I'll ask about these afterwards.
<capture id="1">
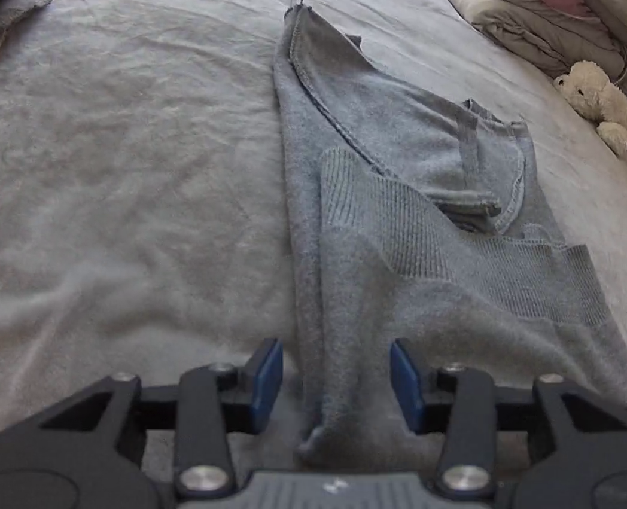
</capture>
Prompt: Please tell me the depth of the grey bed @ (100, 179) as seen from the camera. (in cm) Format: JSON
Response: {"result_cm": 20.0}

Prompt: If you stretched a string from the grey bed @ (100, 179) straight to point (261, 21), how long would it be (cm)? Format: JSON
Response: {"result_cm": 26.4}

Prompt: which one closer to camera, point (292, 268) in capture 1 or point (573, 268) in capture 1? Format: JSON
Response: {"result": "point (292, 268) in capture 1"}

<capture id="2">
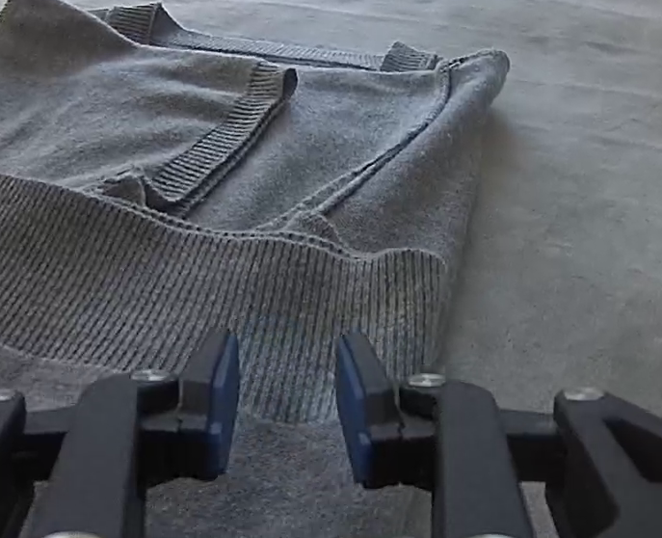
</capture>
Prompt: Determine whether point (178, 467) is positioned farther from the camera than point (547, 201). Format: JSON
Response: {"result": false}

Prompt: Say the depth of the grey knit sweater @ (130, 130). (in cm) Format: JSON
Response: {"result_cm": 30.4}

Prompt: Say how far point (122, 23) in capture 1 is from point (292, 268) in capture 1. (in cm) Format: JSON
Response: {"result_cm": 23.9}

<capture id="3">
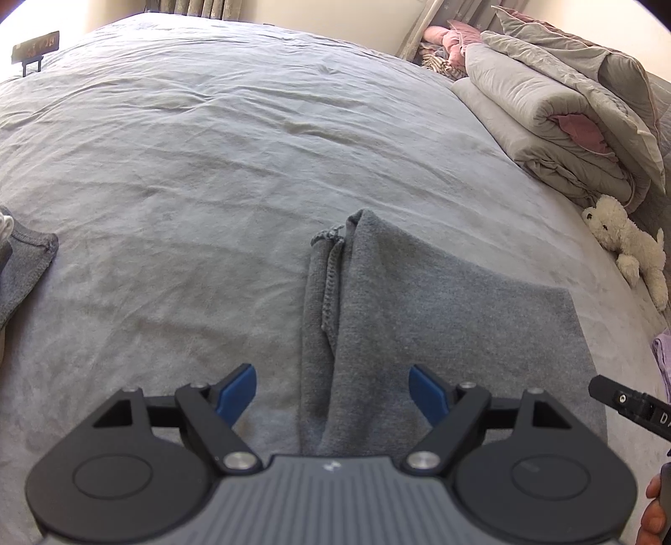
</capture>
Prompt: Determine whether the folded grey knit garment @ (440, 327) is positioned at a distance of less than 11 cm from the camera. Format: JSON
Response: {"result": false}

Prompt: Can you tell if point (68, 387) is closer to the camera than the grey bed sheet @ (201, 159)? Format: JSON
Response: {"result": true}

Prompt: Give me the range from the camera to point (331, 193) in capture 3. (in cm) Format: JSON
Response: {"result_cm": 28.8}

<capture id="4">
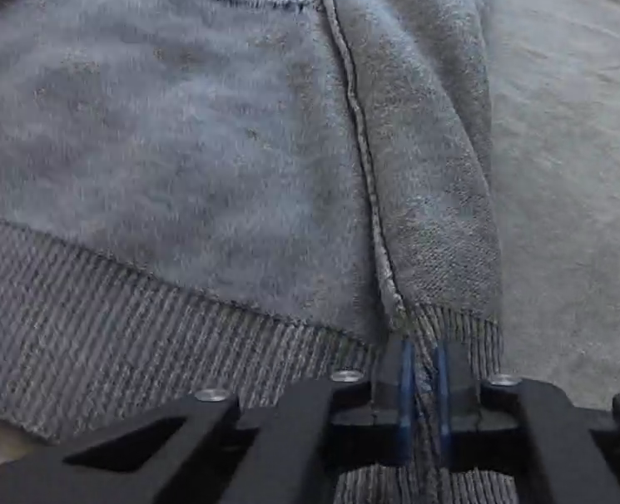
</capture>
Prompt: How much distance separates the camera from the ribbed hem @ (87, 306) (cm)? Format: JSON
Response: {"result_cm": 18.1}

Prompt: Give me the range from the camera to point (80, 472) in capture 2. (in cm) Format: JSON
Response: {"result_cm": 7.1}

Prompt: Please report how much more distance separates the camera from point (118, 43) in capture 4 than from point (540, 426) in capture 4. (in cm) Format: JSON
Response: {"result_cm": 18.3}

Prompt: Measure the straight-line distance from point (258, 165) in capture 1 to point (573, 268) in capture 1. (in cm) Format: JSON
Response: {"result_cm": 23.6}

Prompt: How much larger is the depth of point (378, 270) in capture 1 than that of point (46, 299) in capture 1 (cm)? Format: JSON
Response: {"result_cm": 4.8}

